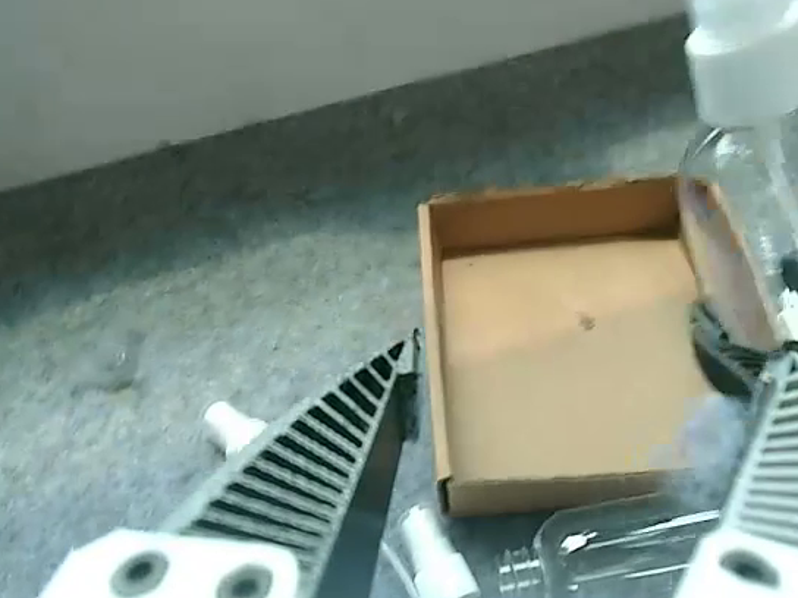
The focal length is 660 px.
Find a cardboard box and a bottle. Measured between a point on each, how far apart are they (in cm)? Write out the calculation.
Cardboard box: pixel (565, 377), depth ≈ 33.0 cm
Bottle: pixel (605, 553), depth ≈ 28.1 cm
Offset in the image plane ≈ 6.5 cm
Depth offset = 33.0 - 28.1 = 4.9 cm
Distance = √(offset in the image plane² + depth offset²) = √(6.5² + 4.9²) = 8.1 cm
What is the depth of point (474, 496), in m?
0.275
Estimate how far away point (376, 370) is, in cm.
12.4
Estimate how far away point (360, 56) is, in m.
0.457
